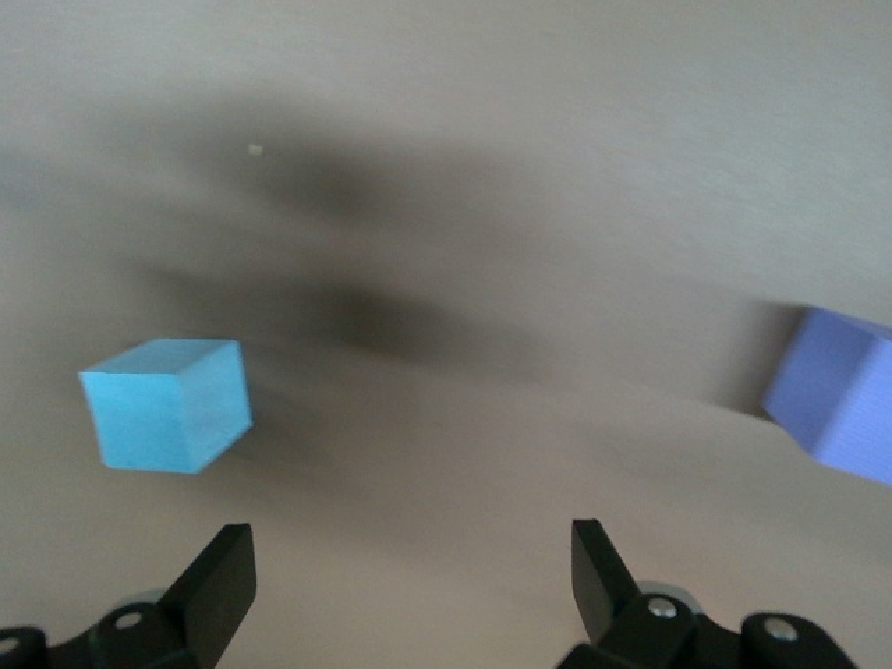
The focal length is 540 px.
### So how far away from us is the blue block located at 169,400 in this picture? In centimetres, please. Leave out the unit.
27.0

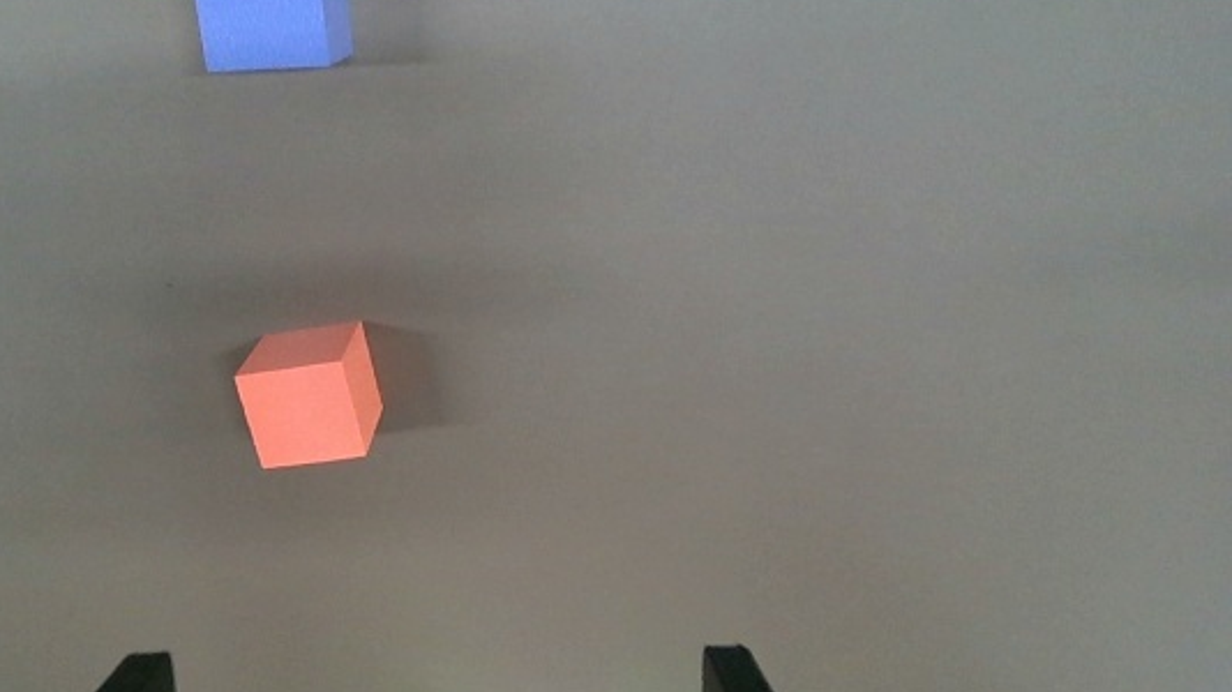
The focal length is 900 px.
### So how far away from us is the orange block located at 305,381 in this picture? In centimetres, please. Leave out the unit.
48.8

